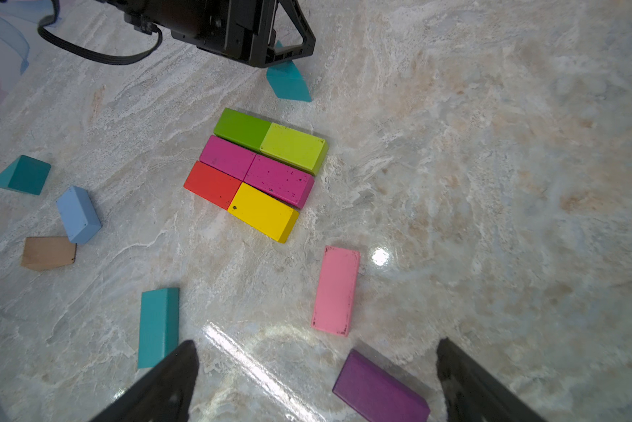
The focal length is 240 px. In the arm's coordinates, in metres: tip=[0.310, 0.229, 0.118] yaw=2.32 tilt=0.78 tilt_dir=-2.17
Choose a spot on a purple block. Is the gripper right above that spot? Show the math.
Purple block: at (379, 396)
Where the gripper would land: (348, 324)
Offset right in the image ≈ 0.021 m
Offset up in the image ≈ -0.042 m
Image right, in the arm's axes = (cos(yaw), sin(yaw)) = (cos(2.32), sin(2.32)) = (-0.681, 0.732)
Image up, in the arm's axes = (-sin(yaw), cos(yaw)) = (-0.732, -0.681)
Move = offset right · image right + offset up · image up = 0.021 · (-0.681, 0.732) + (-0.042) · (-0.732, -0.681) = (0.016, 0.044) m
Goal = tip + move = (0.310, 0.229) + (0.016, 0.044) = (0.326, 0.273) m
Distance to move = √(0.016² + 0.044²) = 0.047 m
Lined up (within 0.02 m)? 0.047 ≥ 0.02, so no
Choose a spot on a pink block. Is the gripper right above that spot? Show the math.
Pink block: at (336, 289)
Where the gripper would land: (348, 324)
Offset right in the image ≈ -0.009 m
Offset up in the image ≈ 0.023 m
Image right, in the arm's axes = (cos(yaw), sin(yaw)) = (cos(2.32), sin(2.32)) = (-0.681, 0.732)
Image up, in the arm's axes = (-sin(yaw), cos(yaw)) = (-0.732, -0.681)
Move = offset right · image right + offset up · image up = -0.009 · (-0.681, 0.732) + 0.023 · (-0.732, -0.681) = (-0.011, -0.022) m
Goal = tip + move = (0.310, 0.229) + (-0.011, -0.022) = (0.299, 0.207) m
Distance to move = √((-0.011)² + (-0.022)²) = 0.025 m
Lined up (within 0.02 m)? 0.025 ≥ 0.02, so no
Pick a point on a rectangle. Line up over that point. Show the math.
Rectangle: at (259, 173)
Where the gripper would land: (348, 324)
Offset right in the image ≈ -0.081 m
Offset up in the image ≈ 0.122 m
Image right, in the arm's axes = (cos(yaw), sin(yaw)) = (cos(2.32), sin(2.32)) = (-0.681, 0.732)
Image up, in the arm's axes = (-sin(yaw), cos(yaw)) = (-0.732, -0.681)
Move = offset right · image right + offset up · image up = -0.081 · (-0.681, 0.732) + 0.122 · (-0.732, -0.681) = (-0.034, -0.142) m
Goal = tip + move = (0.310, 0.229) + (-0.034, -0.142) = (0.276, 0.087) m
Distance to move = √((-0.034)² + (-0.142)²) = 0.146 m
Already lined up (within 0.02 m)? 0.146 ≥ 0.02, so no
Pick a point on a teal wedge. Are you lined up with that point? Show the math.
Teal wedge: at (289, 84)
Where the gripper would land: (348, 324)
Offset right in the image ≈ -0.051 m
Offset up in the image ≈ 0.205 m
Image right, in the arm's axes = (cos(yaw), sin(yaw)) = (cos(2.32), sin(2.32)) = (-0.681, 0.732)
Image up, in the arm's axes = (-sin(yaw), cos(yaw)) = (-0.732, -0.681)
Move = offset right · image right + offset up · image up = -0.051 · (-0.681, 0.732) + 0.205 · (-0.732, -0.681) = (-0.115, -0.177) m
Goal = tip + move = (0.310, 0.229) + (-0.115, -0.177) = (0.195, 0.052) m
Distance to move = √((-0.115)² + (-0.177)²) = 0.211 m
Lined up (within 0.02 m)? 0.211 ≥ 0.02, so no
